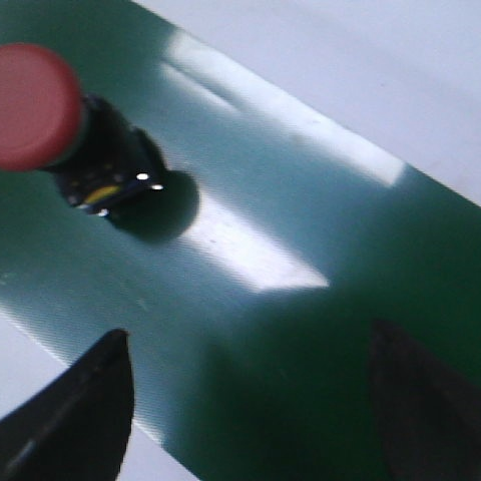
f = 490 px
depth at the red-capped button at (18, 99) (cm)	12.6
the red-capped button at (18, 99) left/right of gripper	left
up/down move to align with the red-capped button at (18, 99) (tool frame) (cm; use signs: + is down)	-5.7
